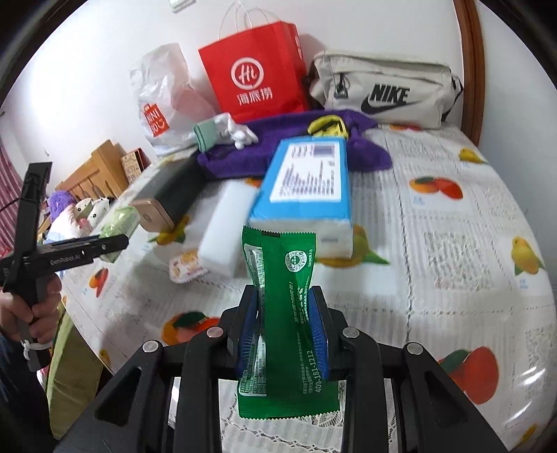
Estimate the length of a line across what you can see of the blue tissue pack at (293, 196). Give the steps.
Physical size ≈ 8.8 cm
Endpoints: (256, 196), (350, 196)
Apparent size = 350 − 256 = 94 px
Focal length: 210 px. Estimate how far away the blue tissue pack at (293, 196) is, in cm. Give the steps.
Depth = focal length × physical size ÷ apparent size = 210 × 8.8 ÷ 94 = 19.7 cm
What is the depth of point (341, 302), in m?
0.174
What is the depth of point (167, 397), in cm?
5.1
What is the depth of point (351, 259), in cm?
20.0
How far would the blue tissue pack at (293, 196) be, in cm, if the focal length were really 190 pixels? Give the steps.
Depth = focal length × physical size ÷ apparent size = 190 × 8.8 ÷ 94 = 17.8 cm
